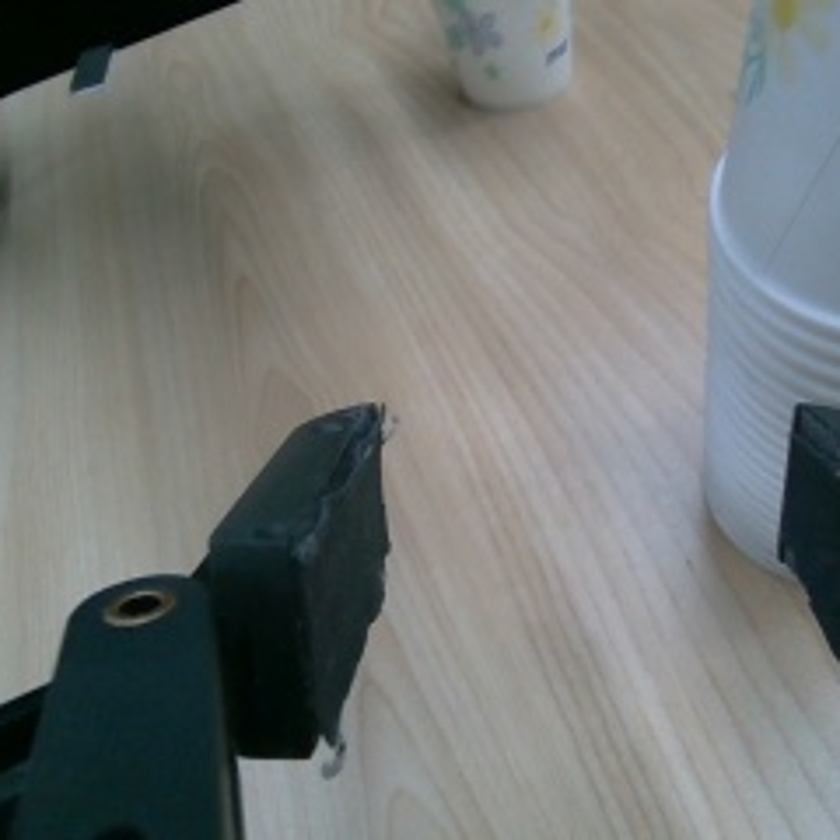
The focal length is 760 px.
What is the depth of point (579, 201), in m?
0.31
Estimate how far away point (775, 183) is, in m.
0.12
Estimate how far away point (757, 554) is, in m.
0.20
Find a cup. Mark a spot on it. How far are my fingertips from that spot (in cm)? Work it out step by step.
Where the fingertips would meet: at (583, 464), depth ~ 11.2 cm
Cup: at (505, 36), depth ~ 32.0 cm
Ahead = object depth - fingertip depth = 32.0 - 11.2 = 20.8 cm
Right of the fingertips ~ -1.6 cm
Down from the fingertips ~ -16.8 cm
Straight-line distance = sqrt(ahead**2 + right**2 + down**2) = sqrt(20.8**2 + (-1.6)**2 + (-16.8)**2) = 26.8 cm
